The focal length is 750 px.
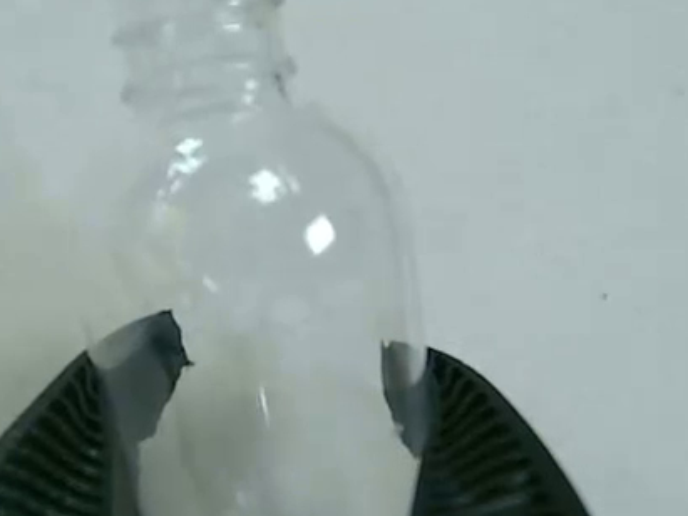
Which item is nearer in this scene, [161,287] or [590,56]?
[161,287]

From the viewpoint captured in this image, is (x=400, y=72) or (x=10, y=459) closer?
(x=10, y=459)

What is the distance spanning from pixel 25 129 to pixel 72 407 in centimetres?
5.9

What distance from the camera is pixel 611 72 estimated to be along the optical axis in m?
0.197

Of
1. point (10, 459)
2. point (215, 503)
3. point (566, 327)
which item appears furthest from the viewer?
point (566, 327)

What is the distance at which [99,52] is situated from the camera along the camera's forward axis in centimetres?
14.5

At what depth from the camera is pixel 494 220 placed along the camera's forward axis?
0.175m

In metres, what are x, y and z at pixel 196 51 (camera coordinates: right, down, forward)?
(-0.029, -0.041, 0.148)

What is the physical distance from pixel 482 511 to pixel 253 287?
66 millimetres

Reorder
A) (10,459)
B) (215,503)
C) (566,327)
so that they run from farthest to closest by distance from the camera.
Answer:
(566,327)
(215,503)
(10,459)

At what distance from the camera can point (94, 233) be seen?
137 millimetres

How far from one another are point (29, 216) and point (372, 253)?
0.218 ft

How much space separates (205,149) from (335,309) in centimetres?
4.0

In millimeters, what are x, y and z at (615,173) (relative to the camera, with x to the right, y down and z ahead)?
(67, -21, 192)

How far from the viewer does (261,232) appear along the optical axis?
14.5 centimetres

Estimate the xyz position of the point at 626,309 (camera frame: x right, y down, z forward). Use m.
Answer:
(0.067, 0.012, 0.186)

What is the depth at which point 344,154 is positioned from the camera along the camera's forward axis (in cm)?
15.6

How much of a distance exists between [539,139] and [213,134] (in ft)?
0.271

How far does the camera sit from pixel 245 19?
158 millimetres

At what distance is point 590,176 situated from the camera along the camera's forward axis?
0.189 m

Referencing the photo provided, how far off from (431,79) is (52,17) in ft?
0.275

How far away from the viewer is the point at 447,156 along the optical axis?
6.82 inches

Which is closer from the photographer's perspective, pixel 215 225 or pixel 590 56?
pixel 215 225
